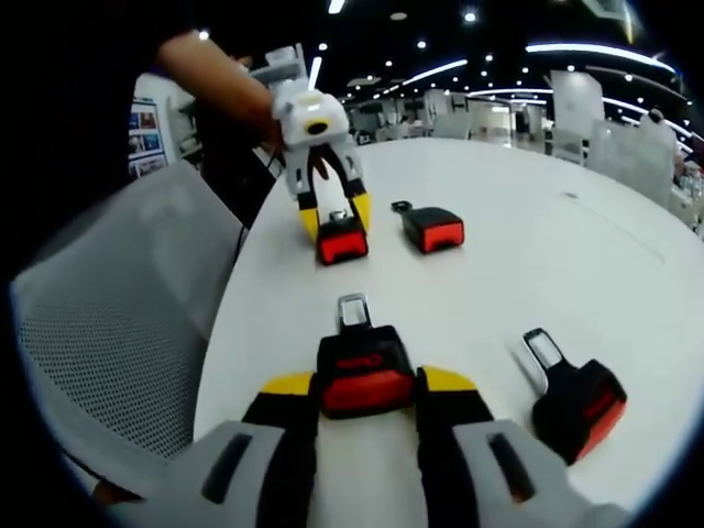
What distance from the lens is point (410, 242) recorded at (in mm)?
250

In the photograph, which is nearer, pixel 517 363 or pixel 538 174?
pixel 517 363

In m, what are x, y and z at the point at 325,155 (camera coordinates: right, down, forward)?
(-0.045, -0.150, 0.276)

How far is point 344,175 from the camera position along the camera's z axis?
0.877 ft

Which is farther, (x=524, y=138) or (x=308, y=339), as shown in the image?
(x=524, y=138)

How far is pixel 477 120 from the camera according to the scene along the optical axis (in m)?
4.363

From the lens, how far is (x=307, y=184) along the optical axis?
0.259 meters

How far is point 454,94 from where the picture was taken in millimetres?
4254

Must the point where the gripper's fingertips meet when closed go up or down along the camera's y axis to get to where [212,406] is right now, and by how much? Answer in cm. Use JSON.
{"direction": "down", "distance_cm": 3.4}

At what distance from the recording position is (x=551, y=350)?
4.22 inches

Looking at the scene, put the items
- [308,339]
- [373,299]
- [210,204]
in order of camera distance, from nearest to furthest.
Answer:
[308,339], [373,299], [210,204]

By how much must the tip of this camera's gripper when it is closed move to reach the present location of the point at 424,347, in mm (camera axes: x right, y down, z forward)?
(38, -13, 14)

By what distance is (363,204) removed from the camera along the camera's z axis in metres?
0.269

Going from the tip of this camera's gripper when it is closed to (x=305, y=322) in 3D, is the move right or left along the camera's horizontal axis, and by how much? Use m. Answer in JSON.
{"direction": "left", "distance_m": 0.047}

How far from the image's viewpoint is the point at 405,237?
10.35 inches

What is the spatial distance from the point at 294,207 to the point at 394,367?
423 mm

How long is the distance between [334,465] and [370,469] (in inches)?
0.70

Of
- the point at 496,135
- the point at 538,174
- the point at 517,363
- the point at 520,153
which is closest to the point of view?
the point at 517,363

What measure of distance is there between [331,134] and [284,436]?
0.270 metres

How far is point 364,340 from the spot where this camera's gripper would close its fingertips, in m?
0.023

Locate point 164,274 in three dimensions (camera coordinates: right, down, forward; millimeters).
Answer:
(-216, 4, 191)

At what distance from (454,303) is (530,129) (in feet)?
20.356

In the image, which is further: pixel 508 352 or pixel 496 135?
pixel 496 135

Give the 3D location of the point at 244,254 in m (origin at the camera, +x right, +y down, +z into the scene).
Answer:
(-0.167, -0.023, 0.311)

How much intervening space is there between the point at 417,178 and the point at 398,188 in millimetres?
84

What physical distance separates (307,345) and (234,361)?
6.2 cm

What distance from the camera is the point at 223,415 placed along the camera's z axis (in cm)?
11.3
